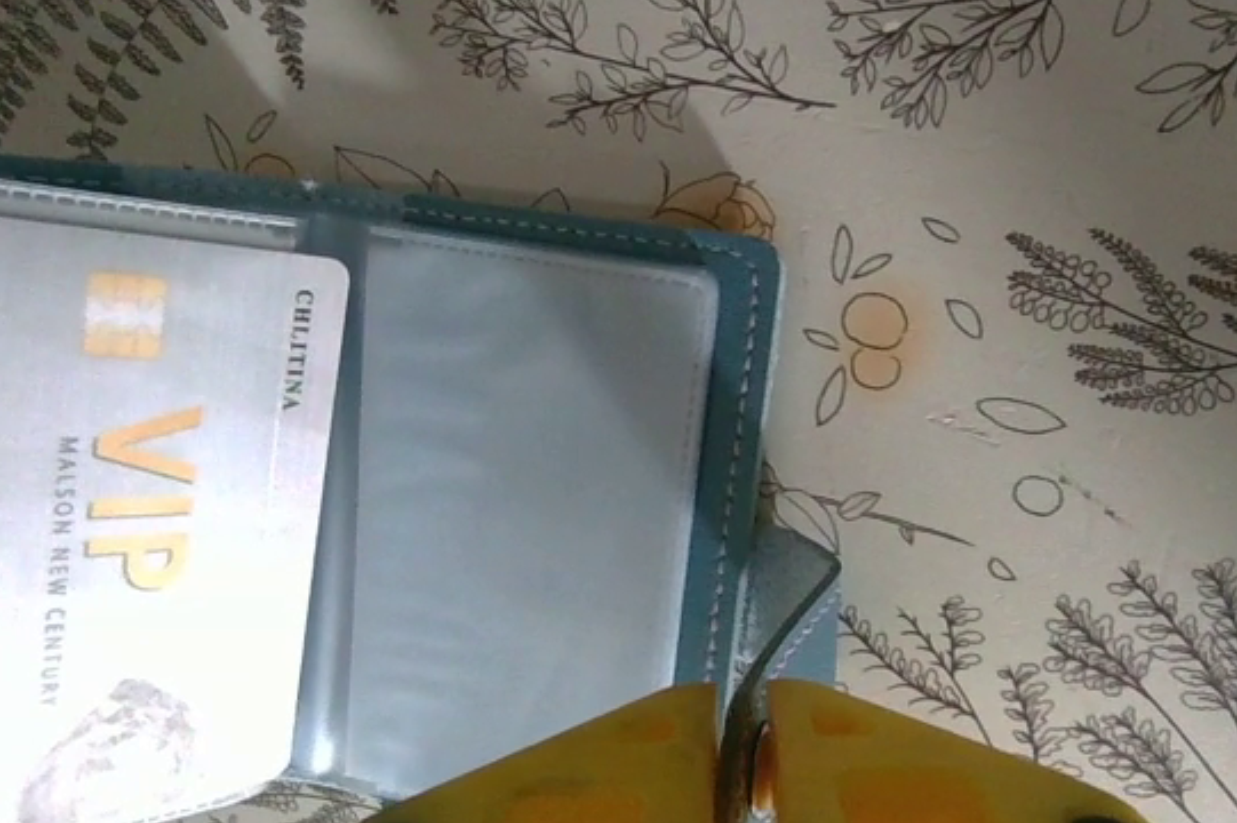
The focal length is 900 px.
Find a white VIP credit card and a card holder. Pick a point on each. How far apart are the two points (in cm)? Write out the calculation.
White VIP credit card: pixel (163, 366), depth ≈ 11.6 cm
Card holder: pixel (533, 561), depth ≈ 13.1 cm
Gap in the image plane ≈ 5.3 cm
Depth gap = 13.1 − 11.6 = 1.5 cm
Distance = √(gap in the image plane² + depth gap²) = √(5.3² + 1.5²) = 5.5 cm
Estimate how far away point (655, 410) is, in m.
0.124
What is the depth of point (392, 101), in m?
0.133
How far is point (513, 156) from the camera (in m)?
0.130
